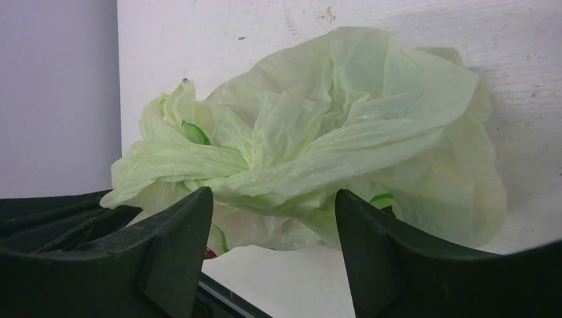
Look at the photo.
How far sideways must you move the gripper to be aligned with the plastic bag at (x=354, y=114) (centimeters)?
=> Something like 4.3 centimeters to the right.
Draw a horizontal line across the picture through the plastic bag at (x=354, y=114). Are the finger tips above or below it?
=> In the picture, the finger tips are below the plastic bag at (x=354, y=114).
